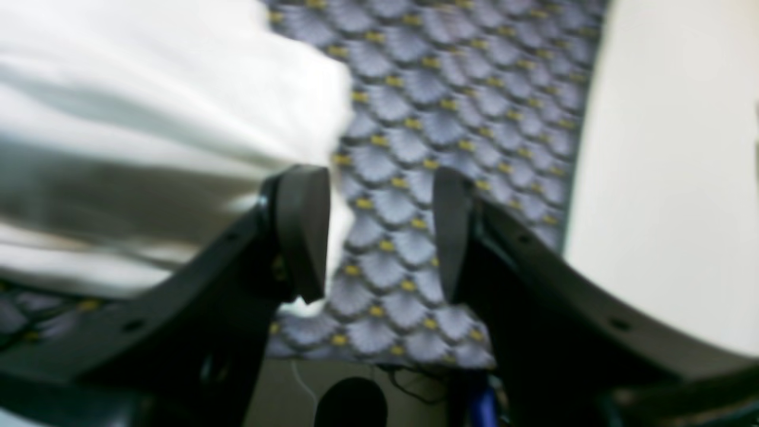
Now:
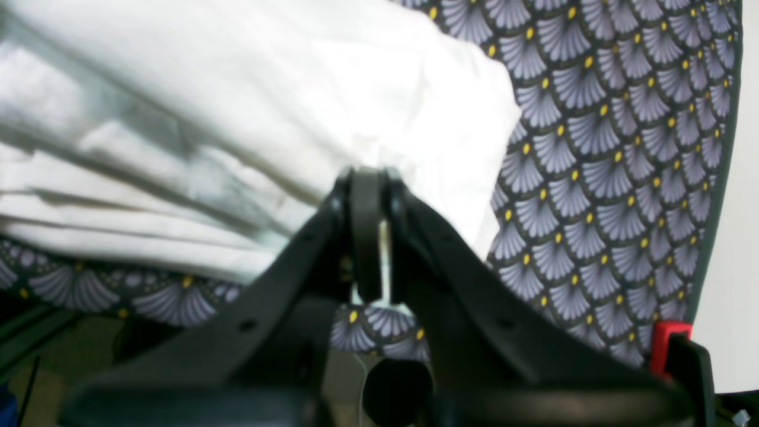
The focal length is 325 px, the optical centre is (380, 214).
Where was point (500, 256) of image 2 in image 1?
[358, 244]
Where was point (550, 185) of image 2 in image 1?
[405, 174]
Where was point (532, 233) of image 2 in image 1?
[391, 221]
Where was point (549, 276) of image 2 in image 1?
[412, 262]
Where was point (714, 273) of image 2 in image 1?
[576, 253]
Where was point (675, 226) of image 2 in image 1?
[531, 210]
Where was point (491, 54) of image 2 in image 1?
[330, 54]
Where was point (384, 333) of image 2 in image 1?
hidden
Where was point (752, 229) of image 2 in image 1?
[608, 212]
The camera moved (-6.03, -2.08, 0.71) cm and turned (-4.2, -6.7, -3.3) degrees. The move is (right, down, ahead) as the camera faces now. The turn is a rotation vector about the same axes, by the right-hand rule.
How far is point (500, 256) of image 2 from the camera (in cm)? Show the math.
Same point in image 1: (358, 244)
Lens distortion: small
Without the rotation = (358, 244) rotated by (4.2, 6.7, 3.3) degrees = (395, 220)
Shift in x = 395 − 500 = -105 px
Pixels from centre = 395 − 380 = 15 px
Depth = (focal length × move right − pixels from centre × move ahead) / shift = (325 × (-6.03) − 15 × 0.71) / (-105) = (-1959.75 − 10.65) / (-105) = -1970.4 / (-105) = 18.8 cm
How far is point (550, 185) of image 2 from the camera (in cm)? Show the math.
Same point in image 1: (405, 174)
Lens distortion: small
Without the rotation = (405, 174) rotated by (4.2, 6.7, 3.3) degrees = (447, 151)
Shift in x = 447 − 550 = -103 px
Pixels from centre = 447 − 380 = 67 px
Depth = (focal length × move right − pixels from centre × move ahead) / shift = (325 × (-6.03) − 67 × 0.71) / (-103) = (-1959.75 − 47.57) / (-103) = -2007.32 / (-103) = 19.5 cm
